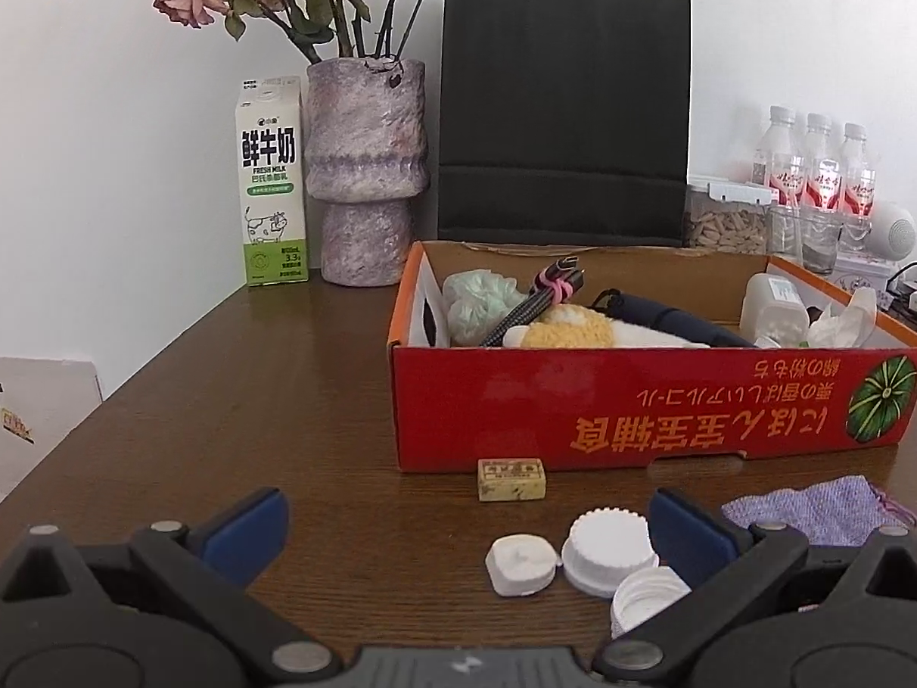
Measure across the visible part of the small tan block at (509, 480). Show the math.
Actual size: about 3.3 cm
Endpoints: (476, 481), (545, 479)
Size in pixels = sqrt((545 - 476)^2 + (481 - 479)^2) = 69 px
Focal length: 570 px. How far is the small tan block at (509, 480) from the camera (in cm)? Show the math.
Distance = focal length * actual size / size in pixels = 570 * 3.3 / 69 = 27.3 cm
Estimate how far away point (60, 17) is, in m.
0.557
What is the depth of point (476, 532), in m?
0.243
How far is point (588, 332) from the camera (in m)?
0.317
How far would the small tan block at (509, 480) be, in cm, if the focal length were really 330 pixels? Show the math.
Distance = focal length * actual size / size in pixels = 330 * 3.3 / 69 = 15.8 cm
